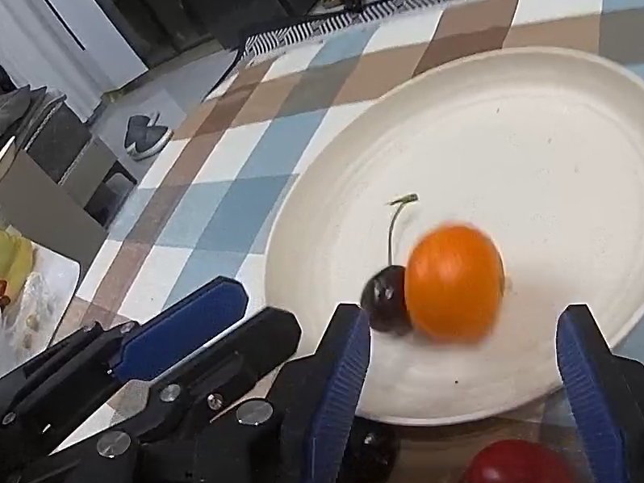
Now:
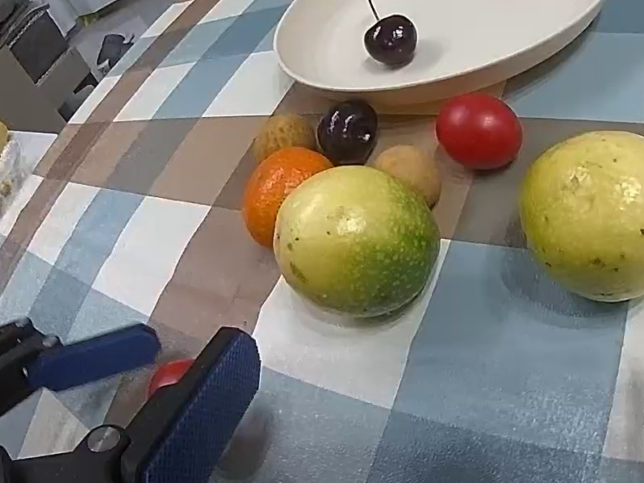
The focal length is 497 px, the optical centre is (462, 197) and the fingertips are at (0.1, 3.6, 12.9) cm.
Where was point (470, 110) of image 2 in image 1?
[506, 470]
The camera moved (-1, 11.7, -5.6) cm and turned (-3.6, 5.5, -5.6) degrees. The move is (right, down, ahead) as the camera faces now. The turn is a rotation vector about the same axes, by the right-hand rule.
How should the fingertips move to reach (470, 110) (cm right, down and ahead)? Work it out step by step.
Same point in image 1: (506, 470)
Lens distortion: too large to triangulate
Estimated depth ≈ 20.1 cm
Right of the camera = (x − centre x) × depth ÷ focal length = (470 − 462) × 20.1 ÷ 497 = 0.3 cm
Down from the camera = (y − centre y) × depth ÷ focal length = (110 − 197) × 20.1 ÷ 497 = -3.5 cm
From the fingertips = (right, down, depth) − fingertips = (0.3, -3.5, 20.1) − (0.1, 3.6, 12.9) = (0.2, -7.1, 7.2) cm
Would closing now pinch that exact spot? no
